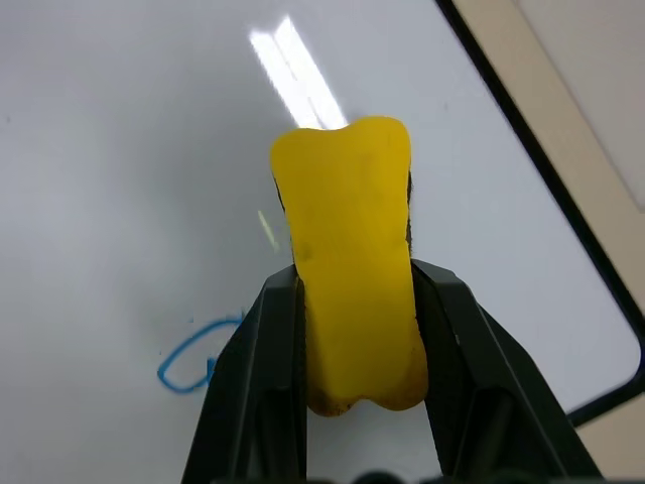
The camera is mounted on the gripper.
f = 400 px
Compute the depth of point (303, 251) in camera coordinates. Use m.
0.09 m

How far from the camera would you say point (416, 345) is in m?
0.08 m

What's the depth of point (121, 119) in this frame in m?
0.12 m

Where along the depth axis is point (210, 218), counting from the camera in m?
0.12 m

How far is point (574, 89) from me, looking through this camera in m?
0.13 m

I need the actual distance from point (220, 187) to point (416, 345), not the on-screen one. Use m.
0.07 m

Camera-to-point (220, 187) range in m?
0.12 m

